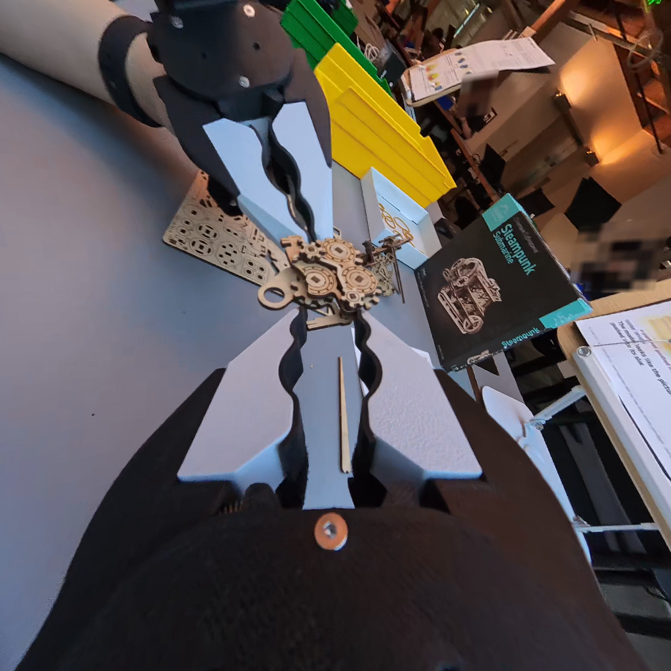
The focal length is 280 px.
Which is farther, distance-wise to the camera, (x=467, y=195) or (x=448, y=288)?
(x=467, y=195)

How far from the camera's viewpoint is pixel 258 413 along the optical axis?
0.08 meters

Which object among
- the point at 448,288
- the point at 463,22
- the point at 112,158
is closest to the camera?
the point at 112,158

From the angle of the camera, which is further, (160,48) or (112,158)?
(112,158)

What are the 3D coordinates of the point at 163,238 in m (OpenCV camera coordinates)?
(-0.136, -0.076, 0.222)

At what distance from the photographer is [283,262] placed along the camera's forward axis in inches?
11.64

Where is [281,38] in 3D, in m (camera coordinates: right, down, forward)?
(-0.031, -0.171, 0.162)

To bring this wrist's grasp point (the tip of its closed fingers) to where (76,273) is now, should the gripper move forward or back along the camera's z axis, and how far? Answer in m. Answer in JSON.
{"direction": "forward", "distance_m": 0.024}

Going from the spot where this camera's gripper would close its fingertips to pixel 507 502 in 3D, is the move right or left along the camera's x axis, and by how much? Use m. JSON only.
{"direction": "right", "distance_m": 0.037}

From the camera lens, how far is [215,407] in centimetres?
8.0

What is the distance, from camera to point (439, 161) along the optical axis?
2.028ft

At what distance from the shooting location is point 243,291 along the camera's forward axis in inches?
9.79

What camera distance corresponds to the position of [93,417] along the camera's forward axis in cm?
14.9

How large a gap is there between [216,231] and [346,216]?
23.7cm

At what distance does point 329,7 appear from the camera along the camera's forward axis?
0.73 meters

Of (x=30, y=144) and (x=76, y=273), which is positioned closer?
(x=76, y=273)

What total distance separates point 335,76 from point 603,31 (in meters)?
6.80

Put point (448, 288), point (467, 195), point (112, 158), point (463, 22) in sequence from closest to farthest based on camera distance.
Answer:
point (112, 158) < point (448, 288) < point (467, 195) < point (463, 22)

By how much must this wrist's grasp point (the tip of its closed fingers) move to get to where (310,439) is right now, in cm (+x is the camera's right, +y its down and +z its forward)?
(-1.8, 9.4, 6.8)

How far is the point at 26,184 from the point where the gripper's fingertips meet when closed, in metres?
0.22

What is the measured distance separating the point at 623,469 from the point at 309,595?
1.42 m

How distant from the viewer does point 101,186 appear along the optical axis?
0.21 metres

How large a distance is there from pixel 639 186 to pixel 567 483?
606.9cm

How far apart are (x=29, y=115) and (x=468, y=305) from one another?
1.511 feet

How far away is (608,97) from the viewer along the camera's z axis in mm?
4733

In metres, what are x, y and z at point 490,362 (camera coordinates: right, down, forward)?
(0.284, 0.050, 0.515)

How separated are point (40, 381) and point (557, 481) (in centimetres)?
60.3
